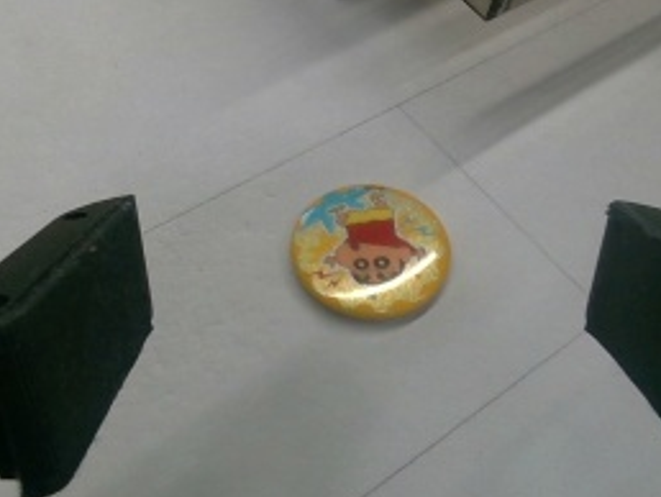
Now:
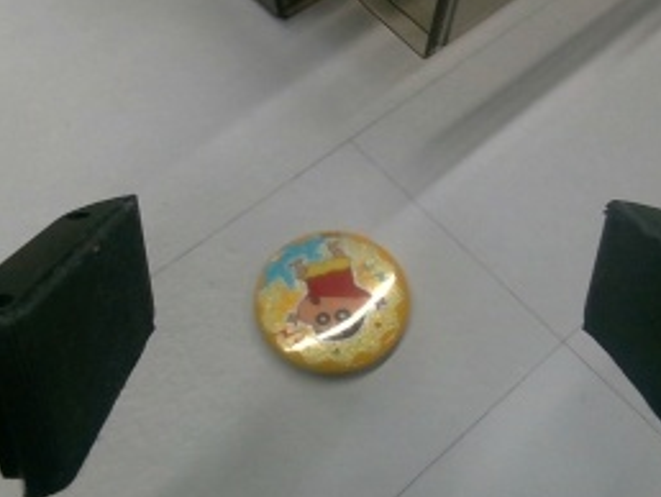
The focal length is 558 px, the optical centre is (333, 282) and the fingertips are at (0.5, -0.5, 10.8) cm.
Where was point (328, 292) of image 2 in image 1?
[368, 240]
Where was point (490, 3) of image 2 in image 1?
out of view
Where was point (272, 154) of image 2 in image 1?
[319, 111]
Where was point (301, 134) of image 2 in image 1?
[349, 95]
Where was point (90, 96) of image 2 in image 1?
[141, 41]
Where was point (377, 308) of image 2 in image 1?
[418, 260]
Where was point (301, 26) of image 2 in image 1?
[356, 0]
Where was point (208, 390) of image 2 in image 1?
[234, 326]
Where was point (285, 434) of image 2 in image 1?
[312, 376]
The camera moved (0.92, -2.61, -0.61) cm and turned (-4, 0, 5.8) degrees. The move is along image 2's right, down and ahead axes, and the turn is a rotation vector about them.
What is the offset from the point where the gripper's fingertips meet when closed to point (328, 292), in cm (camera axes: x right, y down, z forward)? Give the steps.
Same point in image 1: (368, 240)
Lens distortion: small
Without the rotation = (368, 240) rotated by (4, 0, -5.8) degrees = (362, 197)
Shift in y = 197 - 292 = -95 px
Pixels from centre = 197 - 282 = -85 px
Depth = (focal length * move down - pixels from centre * move ahead) / shift = (558 * (-2.61) - (-85) * (-0.61)) / (-95) = (-1456.38 - 51.85) / (-95) = -1508.23 / (-95) = 15.9 cm
Right of the camera = (x - centre x) * depth / focal length = (328 - 333) * 15.9 / 558 = -0.1 cm
Down from the camera = (y - centre y) * depth / focal length = (292 - 282) * 15.9 / 558 = 0.3 cm
From the fingertips = (right, down, depth) - fingertips = (-0.1, 0.3, 15.9) - (0.5, -0.5, 10.8) = (-0.6, 0.8, 5.1) cm
Between the fingers? no
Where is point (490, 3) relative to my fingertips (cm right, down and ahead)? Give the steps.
Same point in image 1: out of view, so can't triangulate
Estimated depth ≈ 16.2 cm
Right of the camera = (x - centre x) * depth / focal length = (490 - 333) * 16.2 / 558 = 4.6 cm
Down from the camera = (y - centre y) * depth / focal length = (3 - 282) * 16.2 / 558 = -8.1 cm
From the fingertips = (right, down, depth) - fingertips = (4.6, -8.1, 16.2) - (0.5, -0.5, 10.8) = (4.1, -7.6, 5.4) cm
Between the fingers? no
